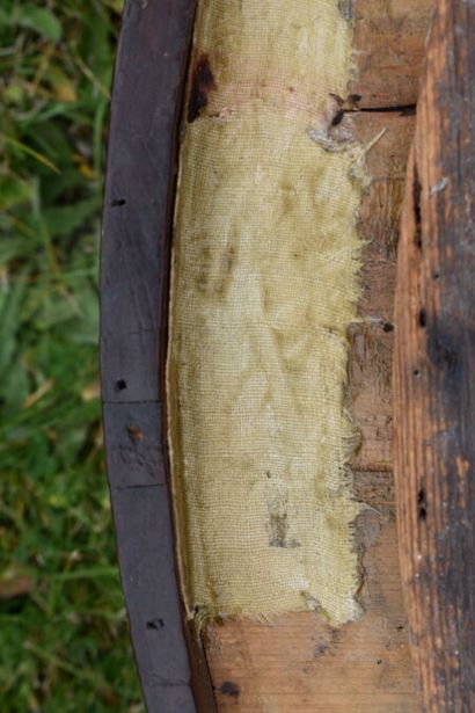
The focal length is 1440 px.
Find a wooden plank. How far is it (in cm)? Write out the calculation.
Pixel: (375, 285)
Edges: (368, 470), (386, 115)
Size in pixels = sqrt((386 - 368)^2 + (470 - 115)^2) = 355 px
Actual size ≈ 10.0 cm
Distance from the camera = focal length * actual size / size in pixels = 1440 * 10.0 / 355 = 40.6 cm
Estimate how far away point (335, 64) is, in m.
0.407
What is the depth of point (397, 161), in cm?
40.5
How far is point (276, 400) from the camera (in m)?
0.410
